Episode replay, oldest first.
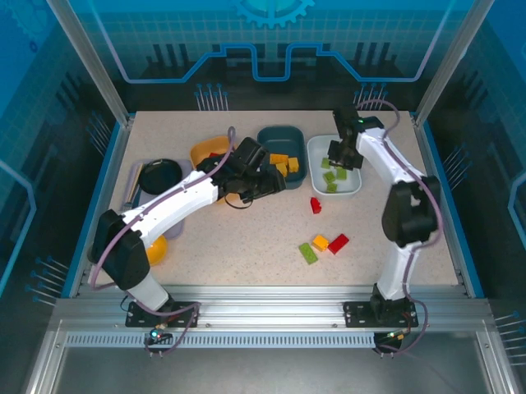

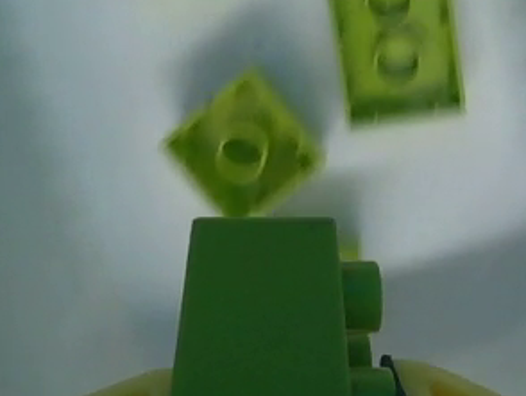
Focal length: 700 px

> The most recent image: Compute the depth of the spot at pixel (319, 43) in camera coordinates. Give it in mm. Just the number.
195
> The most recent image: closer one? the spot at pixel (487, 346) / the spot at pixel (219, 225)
spot at pixel (219, 225)
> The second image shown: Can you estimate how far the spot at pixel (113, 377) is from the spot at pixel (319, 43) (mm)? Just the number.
115
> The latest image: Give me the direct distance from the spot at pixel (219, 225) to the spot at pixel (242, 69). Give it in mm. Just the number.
115
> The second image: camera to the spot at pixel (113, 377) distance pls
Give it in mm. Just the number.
214
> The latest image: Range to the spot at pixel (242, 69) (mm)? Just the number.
199
